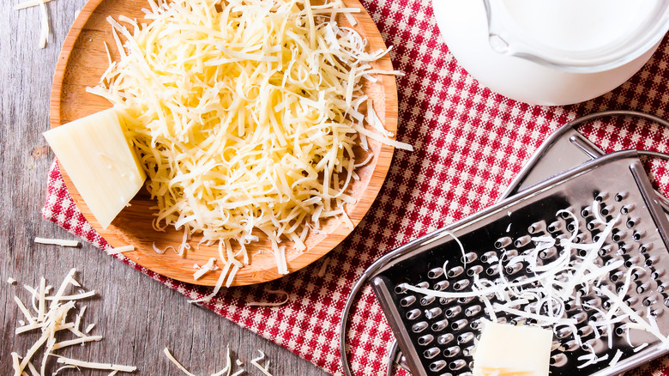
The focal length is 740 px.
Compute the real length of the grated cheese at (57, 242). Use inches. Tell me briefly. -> It measures roughly 1 inch.
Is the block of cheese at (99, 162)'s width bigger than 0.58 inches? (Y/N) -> Y
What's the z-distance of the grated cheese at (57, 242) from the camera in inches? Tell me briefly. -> I'd estimate 17 inches.
